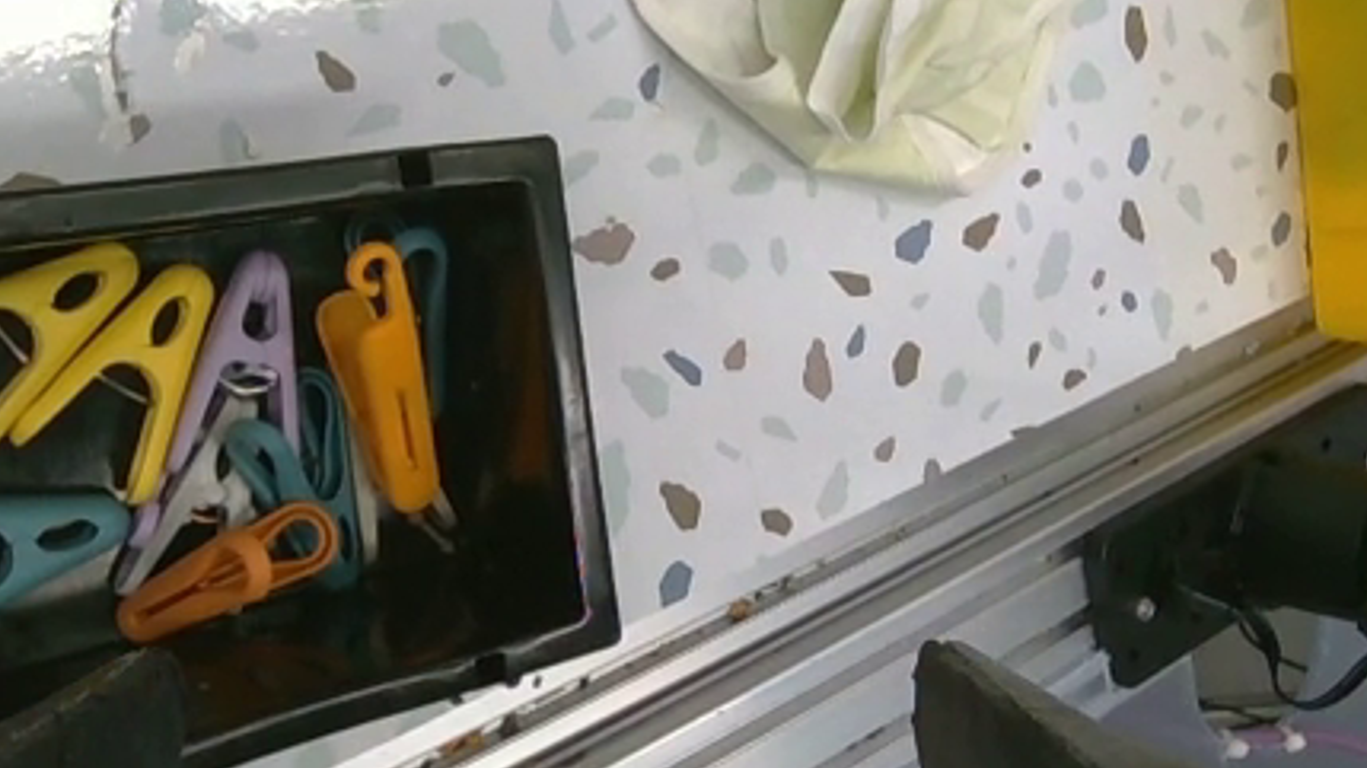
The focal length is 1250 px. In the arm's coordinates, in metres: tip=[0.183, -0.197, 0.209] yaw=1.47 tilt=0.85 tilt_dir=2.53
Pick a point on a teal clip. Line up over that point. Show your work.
Teal clip: at (49, 530)
Going straight down, the gripper lands at: (219, 473)
Offset right in the image ≈ -0.039 m
Offset up in the image ≈ -0.011 m
Image right, in the arm's axes = (cos(yaw), sin(yaw)) = (cos(1.47), sin(1.47)) = (0.101, 0.995)
Image up, in the arm's axes = (-sin(yaw), cos(yaw)) = (-0.995, 0.101)
Move = offset right * image right + offset up * image up = -0.039 * (0.101, 0.995) + (-0.011) * (-0.995, 0.101) = (0.007, -0.040) m
Target = tip + move = (0.183, -0.197) + (0.007, -0.040) = (0.190, -0.237) m
Length of the move = sqrt(0.007^2 + (-0.040)^2) = 0.041 m
Lined up before the move (within 0.02 m)? 0.041 >= 0.02, so no
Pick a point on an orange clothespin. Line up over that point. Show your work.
Orange clothespin: at (234, 568)
Going straight down, the gripper lands at: (219, 473)
Offset right in the image ≈ -0.001 m
Offset up in the image ≈ -0.020 m
Image right, in the arm's axes = (cos(yaw), sin(yaw)) = (cos(1.47), sin(1.47)) = (0.101, 0.995)
Image up, in the arm's axes = (-sin(yaw), cos(yaw)) = (-0.995, 0.101)
Move = offset right * image right + offset up * image up = -0.001 * (0.101, 0.995) + (-0.020) * (-0.995, 0.101) = (0.020, -0.003) m
Target = tip + move = (0.183, -0.197) + (0.020, -0.003) = (0.203, -0.200) m
Length of the move = sqrt(0.020^2 + (-0.003)^2) = 0.02022 m
Lined up before the move (within 0.02 m)? 0.02022 >= 0.02, so no
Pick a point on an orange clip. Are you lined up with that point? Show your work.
Orange clip: at (368, 336)
Going straight down, the gripper lands at: (219, 473)
Offset right in the image ≈ 0.030 m
Offset up in the image ≈ 0.034 m
Image right, in the arm's axes = (cos(yaw), sin(yaw)) = (cos(1.47), sin(1.47)) = (0.101, 0.995)
Image up, in the arm's axes = (-sin(yaw), cos(yaw)) = (-0.995, 0.101)
Move = offset right * image right + offset up * image up = 0.030 * (0.101, 0.995) + 0.034 * (-0.995, 0.101) = (-0.031, 0.033) m
Target = tip + move = (0.183, -0.197) + (-0.031, 0.033) = (0.152, -0.164) m
Length of the move = sqrt((-0.031)^2 + 0.033^2) = 0.045 m
Lined up (within 0.02 m)? 0.045 >= 0.02, so no
